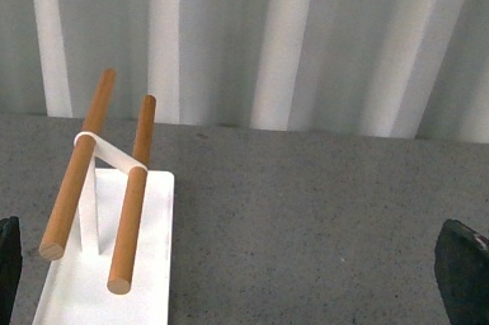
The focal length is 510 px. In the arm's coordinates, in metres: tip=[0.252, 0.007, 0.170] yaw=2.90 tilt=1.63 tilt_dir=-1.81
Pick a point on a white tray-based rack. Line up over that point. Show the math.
White tray-based rack: at (104, 309)
Where the gripper would land: below the image
Gap right in the image ~ -0.064 m
Gap up in the image ~ 0.238 m
Image right, in the arm's axes = (cos(yaw), sin(yaw)) = (cos(2.90), sin(2.90)) = (-0.971, 0.239)
Image up, in the arm's axes = (-sin(yaw), cos(yaw)) = (-0.239, -0.971)
Move = gap right * image right + gap up * image up = -0.064 * (-0.971, 0.239) + 0.238 * (-0.239, -0.971) = (0.005, -0.246) m
New position = tip + move = (0.252, 0.007) + (0.005, -0.246) = (0.257, -0.239) m
Length of the move = sqrt(0.005**2 + (-0.246)**2) = 0.246 m
Lined up already (within 0.02 m)? 0.246 >= 0.02, so no
